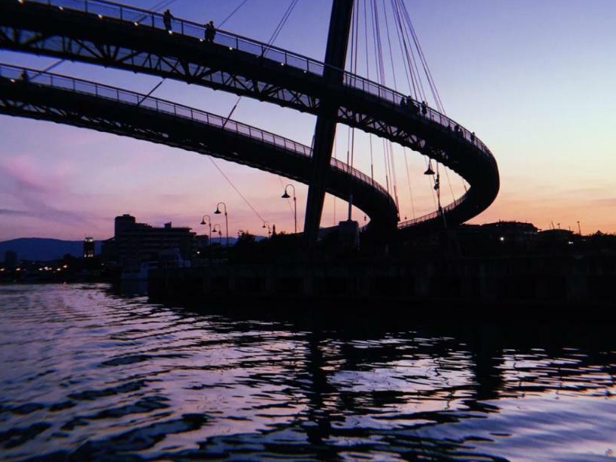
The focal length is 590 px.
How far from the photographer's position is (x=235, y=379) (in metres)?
12.9

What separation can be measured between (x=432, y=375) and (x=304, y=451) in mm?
5986

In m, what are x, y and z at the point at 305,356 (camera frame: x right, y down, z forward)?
(-0.05, 3.46, 16.42)

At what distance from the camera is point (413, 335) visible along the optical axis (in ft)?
67.8

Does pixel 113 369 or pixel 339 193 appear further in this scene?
pixel 339 193

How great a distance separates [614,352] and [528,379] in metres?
5.35

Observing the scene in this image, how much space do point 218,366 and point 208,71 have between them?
31.7 meters

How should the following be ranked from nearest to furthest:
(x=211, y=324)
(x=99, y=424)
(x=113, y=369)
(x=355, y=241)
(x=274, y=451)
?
(x=274, y=451), (x=99, y=424), (x=113, y=369), (x=211, y=324), (x=355, y=241)

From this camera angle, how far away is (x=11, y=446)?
26.6 ft

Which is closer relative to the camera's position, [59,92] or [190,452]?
[190,452]

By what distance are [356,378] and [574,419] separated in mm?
5070

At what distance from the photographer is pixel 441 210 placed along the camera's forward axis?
229ft

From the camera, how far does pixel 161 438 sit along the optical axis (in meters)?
8.22

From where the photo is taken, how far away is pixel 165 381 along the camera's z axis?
12.7 m

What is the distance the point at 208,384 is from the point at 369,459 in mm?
6093

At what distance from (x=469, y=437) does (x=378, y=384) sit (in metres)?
4.25

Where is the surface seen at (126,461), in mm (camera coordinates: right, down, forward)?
(-2121, 2714, 7207)

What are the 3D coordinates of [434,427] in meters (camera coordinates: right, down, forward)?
(1.81, 2.80, 8.30)

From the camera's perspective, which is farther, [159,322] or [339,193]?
[339,193]

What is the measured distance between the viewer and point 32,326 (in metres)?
28.2

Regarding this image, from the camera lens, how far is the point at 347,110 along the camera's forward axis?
4652 centimetres

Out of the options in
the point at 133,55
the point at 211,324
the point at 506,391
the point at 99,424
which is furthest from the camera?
the point at 133,55

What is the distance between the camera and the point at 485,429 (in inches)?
319
